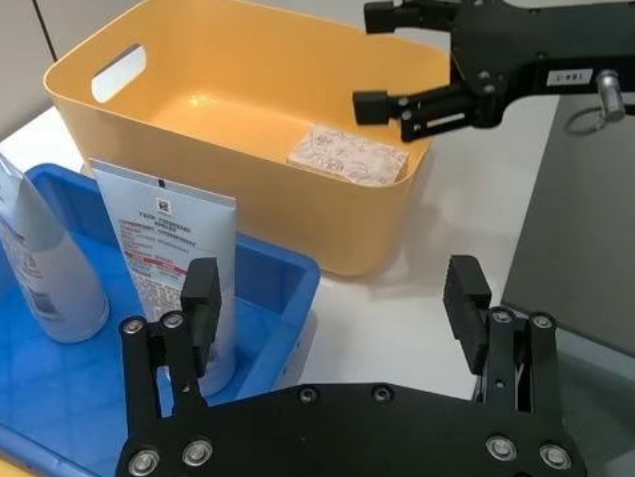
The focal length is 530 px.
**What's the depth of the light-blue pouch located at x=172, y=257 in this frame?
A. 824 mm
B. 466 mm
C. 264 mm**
C

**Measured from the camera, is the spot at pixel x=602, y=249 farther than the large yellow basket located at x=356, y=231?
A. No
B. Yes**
B

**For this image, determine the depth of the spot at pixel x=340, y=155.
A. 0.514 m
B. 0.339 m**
A

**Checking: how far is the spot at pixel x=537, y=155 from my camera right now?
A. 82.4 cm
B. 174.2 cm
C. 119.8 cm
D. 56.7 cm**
D

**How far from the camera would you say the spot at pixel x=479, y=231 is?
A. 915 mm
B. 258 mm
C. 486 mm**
C

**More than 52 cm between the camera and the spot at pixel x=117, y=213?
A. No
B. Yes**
A

